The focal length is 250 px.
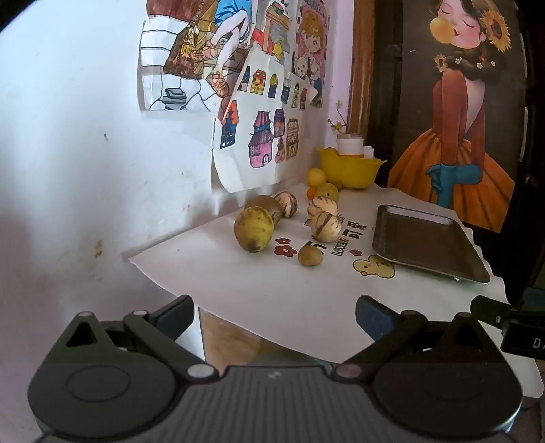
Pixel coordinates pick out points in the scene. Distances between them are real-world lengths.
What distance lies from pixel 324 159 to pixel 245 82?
1.294 feet

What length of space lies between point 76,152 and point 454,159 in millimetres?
1146

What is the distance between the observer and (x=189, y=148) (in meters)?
0.32

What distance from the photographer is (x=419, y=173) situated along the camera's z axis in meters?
0.91

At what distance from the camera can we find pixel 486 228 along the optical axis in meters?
0.82

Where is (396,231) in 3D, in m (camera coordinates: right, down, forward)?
(0.237, -0.008, 0.449)

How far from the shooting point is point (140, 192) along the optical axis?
26.9 cm

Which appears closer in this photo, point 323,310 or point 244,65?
point 323,310

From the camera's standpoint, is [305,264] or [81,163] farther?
[305,264]

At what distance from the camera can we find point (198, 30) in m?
0.24

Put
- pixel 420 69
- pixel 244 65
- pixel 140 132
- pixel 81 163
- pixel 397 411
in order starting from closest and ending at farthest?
pixel 397 411 < pixel 81 163 < pixel 140 132 < pixel 244 65 < pixel 420 69

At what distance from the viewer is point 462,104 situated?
0.70 metres

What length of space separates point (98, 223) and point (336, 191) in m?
0.43

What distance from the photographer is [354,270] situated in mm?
310

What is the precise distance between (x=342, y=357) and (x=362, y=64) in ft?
2.85

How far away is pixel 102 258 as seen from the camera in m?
0.24

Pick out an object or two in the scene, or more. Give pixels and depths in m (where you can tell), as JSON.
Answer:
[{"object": "yellow bowl", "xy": [351, 170], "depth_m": 0.660}, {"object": "big yellow-green mango", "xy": [253, 230], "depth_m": 0.307}, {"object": "small brown fruit", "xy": [310, 256], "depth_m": 0.301}, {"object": "brown kiwi", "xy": [267, 206]}, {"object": "empty metal tray", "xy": [429, 244], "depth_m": 0.409}, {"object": "lemon", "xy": [316, 177]}]

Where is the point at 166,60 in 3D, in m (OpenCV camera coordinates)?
(-0.128, -0.207, 0.224)
